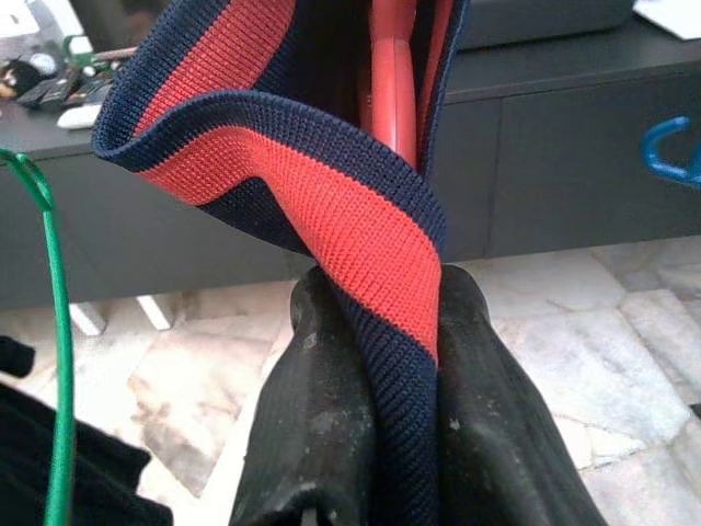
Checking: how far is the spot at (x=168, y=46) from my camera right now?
That's 73 millimetres.
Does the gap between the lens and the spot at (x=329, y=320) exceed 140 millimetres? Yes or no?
No
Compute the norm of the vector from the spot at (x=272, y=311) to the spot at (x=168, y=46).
Approximately 1063 millimetres.
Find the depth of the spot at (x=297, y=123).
Roughly 59 millimetres from the viewpoint.
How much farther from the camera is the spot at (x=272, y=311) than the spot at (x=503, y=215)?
352 millimetres behind.
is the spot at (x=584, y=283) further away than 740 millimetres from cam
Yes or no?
Yes
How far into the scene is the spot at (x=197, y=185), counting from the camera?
Close to 78 millimetres.
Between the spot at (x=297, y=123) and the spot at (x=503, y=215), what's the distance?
It's about 750 millimetres.
